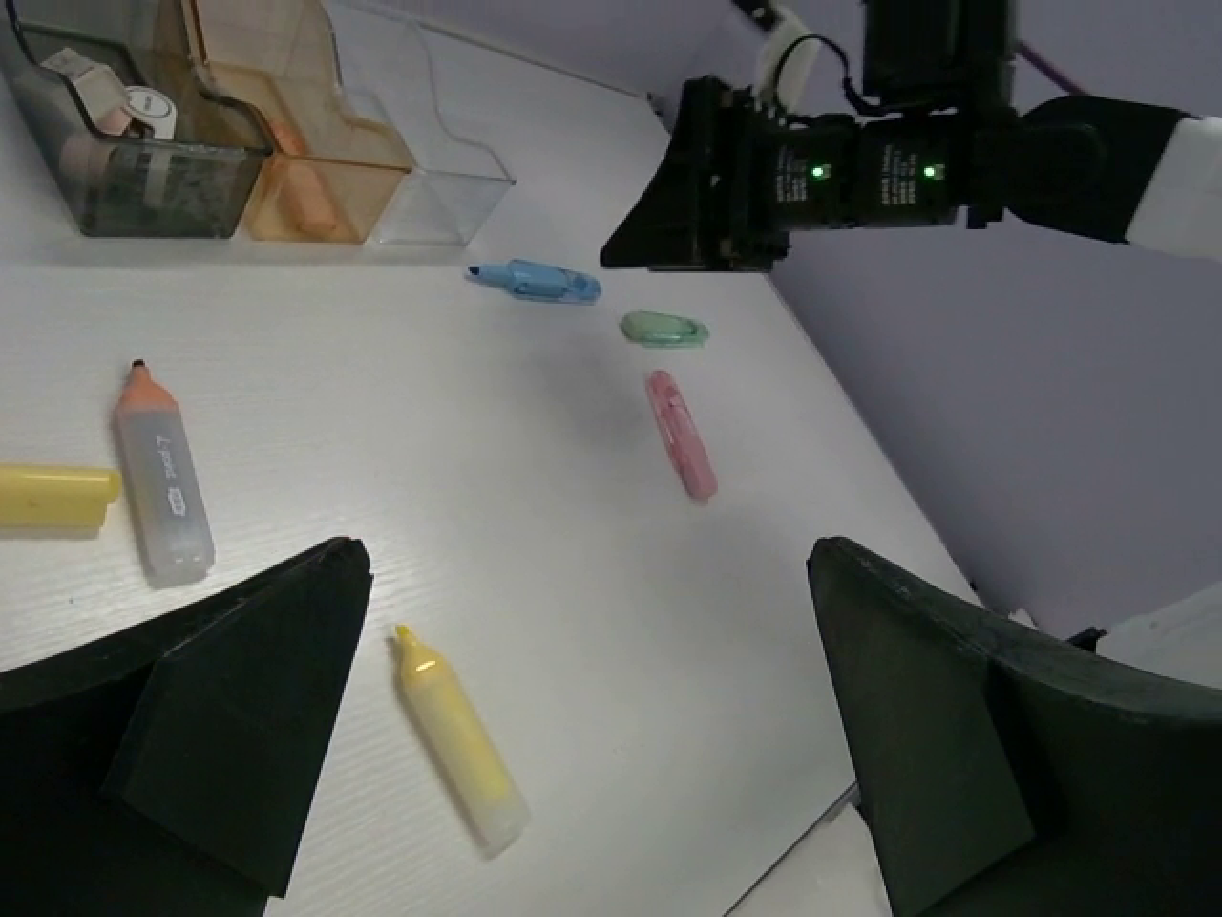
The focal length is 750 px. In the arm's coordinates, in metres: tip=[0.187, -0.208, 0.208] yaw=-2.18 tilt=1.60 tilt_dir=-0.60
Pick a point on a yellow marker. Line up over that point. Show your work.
Yellow marker: pixel (451, 726)
Where the gripper would land: (292, 808)
Gap right in the picture ≈ 0.055 m
Gap up in the picture ≈ 0.040 m
Picture right, in the arm's axes = (cos(yaw), sin(yaw)) = (cos(-2.18), sin(-2.18)) = (-0.572, -0.820)
Picture up, in the arm's axes = (-sin(yaw), cos(yaw)) = (0.820, -0.572)
Move = gap right · picture right + gap up · picture up = 0.055 · (-0.572, -0.820) + 0.040 · (0.820, -0.572) = (0.001, -0.068) m
Goal = tip + move = (0.187, -0.208) + (0.001, -0.068) = (0.188, -0.276) m
Length of the move = √(0.001² + (-0.068)²) = 0.068 m
Lined up before the move (within 0.02 m)? 0.068 ≥ 0.02, so no
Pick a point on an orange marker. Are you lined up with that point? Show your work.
Orange marker: pixel (163, 486)
Where the gripper would land: (292, 808)
Gap right in the picture ≈ -0.084 m
Gap up in the picture ≈ 0.107 m
Picture right, in the arm's axes = (cos(yaw), sin(yaw)) = (cos(-2.18), sin(-2.18)) = (-0.572, -0.820)
Picture up, in the arm's axes = (-sin(yaw), cos(yaw)) = (0.820, -0.572)
Move = gap right · picture right + gap up · picture up = -0.084 · (-0.572, -0.820) + 0.107 · (0.820, -0.572) = (0.136, 0.008) m
Goal = tip + move = (0.187, -0.208) + (0.136, 0.008) = (0.323, -0.200) m
Length of the move = √(0.136² + 0.008²) = 0.136 m
Lined up (within 0.02 m)? 0.136 ≥ 0.02, so no
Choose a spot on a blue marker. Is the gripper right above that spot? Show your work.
Blue marker: pixel (524, 277)
Where the gripper would land: (292, 808)
Gap right in the picture ≈ 0.059 m
Gap up in the picture ≈ 0.359 m
Picture right, in the arm's axes = (cos(yaw), sin(yaw)) = (cos(-2.18), sin(-2.18)) = (-0.572, -0.820)
Picture up, in the arm's axes = (-sin(yaw), cos(yaw)) = (0.820, -0.572)
Move = gap right · picture right + gap up · picture up = 0.059 · (-0.572, -0.820) + 0.359 · (0.820, -0.572) = (0.261, -0.254) m
Goal = tip + move = (0.187, -0.208) + (0.261, -0.254) = (0.448, -0.462) m
Length of the move = √(0.261² + (-0.254)²) = 0.364 m
Lined up (within 0.02 m)? 0.364 ≥ 0.02, so no
